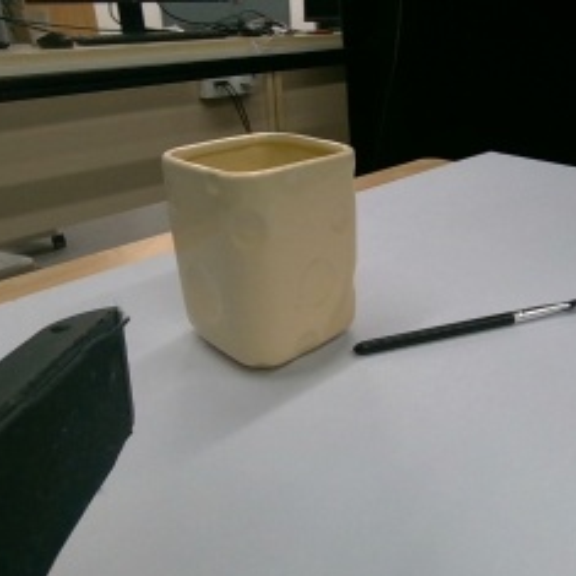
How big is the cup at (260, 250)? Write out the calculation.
Real span ~ 13.8 cm
Endpoints: (257, 133), (264, 366)
Apparent span = sqrt((264 - 257)**2 + (366 - 133)**2) = 233 px
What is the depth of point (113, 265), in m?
0.450
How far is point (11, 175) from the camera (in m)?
1.288
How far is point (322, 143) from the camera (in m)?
0.291
